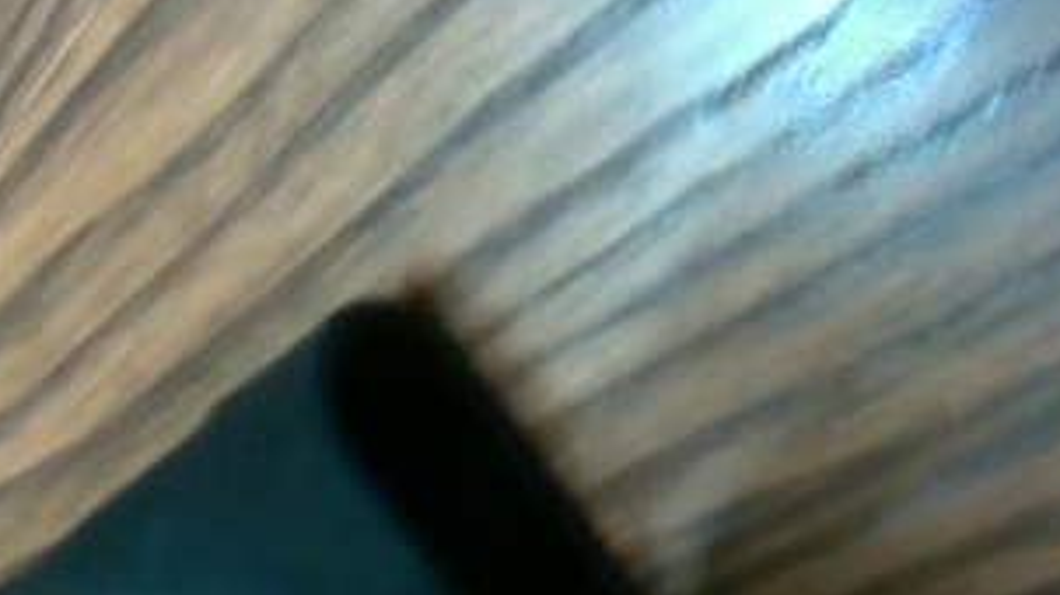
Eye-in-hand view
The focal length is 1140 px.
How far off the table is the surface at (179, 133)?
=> 0 millimeters
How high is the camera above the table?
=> 85 millimeters
